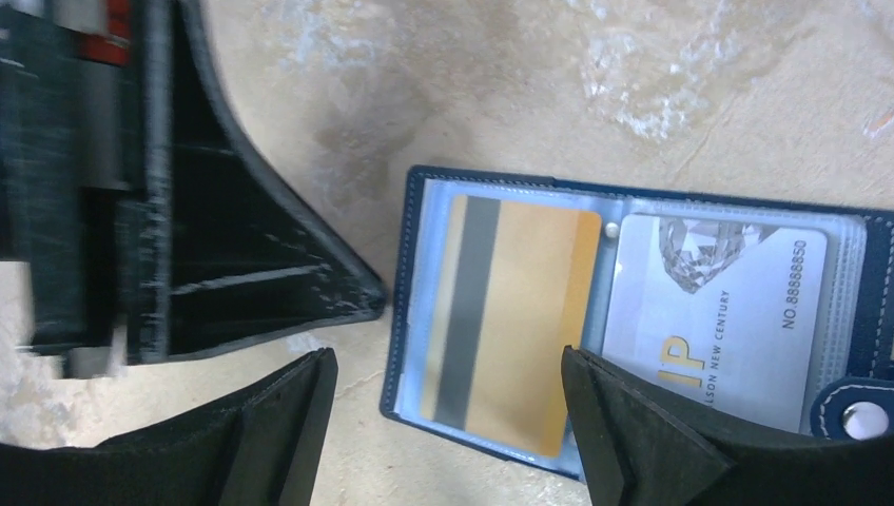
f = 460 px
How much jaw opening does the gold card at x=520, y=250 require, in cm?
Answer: Approx. 5.6 centimeters.
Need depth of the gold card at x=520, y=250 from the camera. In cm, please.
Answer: Approx. 16.6 centimeters.
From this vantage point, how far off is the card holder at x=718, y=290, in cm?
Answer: Approx. 13.7 centimeters.
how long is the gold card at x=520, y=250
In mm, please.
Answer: Approx. 88 millimeters.
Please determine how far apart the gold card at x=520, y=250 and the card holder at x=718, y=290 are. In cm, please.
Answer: Approx. 6.4 centimeters.
